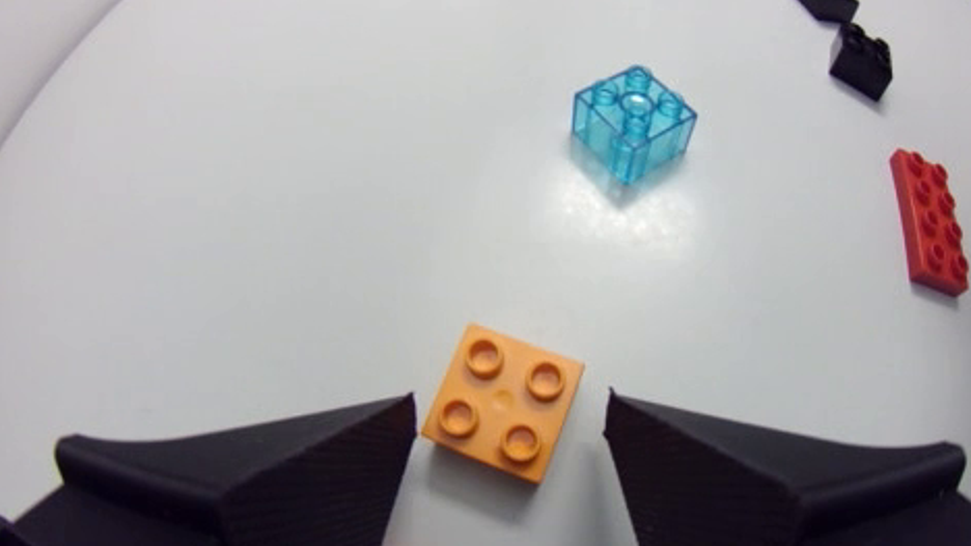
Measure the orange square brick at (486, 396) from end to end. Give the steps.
Physical size ≈ 3.1 cm
Endpoints: (442, 380), (563, 425)
Size in the image = √((563 - 442)² + (425 - 380)²) = 129 px
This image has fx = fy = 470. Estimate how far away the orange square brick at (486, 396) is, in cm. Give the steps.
Depth = focal length · physical size / size in the image = 470 · 3.1 / 129 = 11.3 cm
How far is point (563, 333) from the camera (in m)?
0.14
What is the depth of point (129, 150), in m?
0.19
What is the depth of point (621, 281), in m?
0.14
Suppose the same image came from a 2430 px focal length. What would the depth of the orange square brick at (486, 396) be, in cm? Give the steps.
Depth = focal length · physical size / size in the image = 2430 · 3.1 / 129 = 58.4 cm
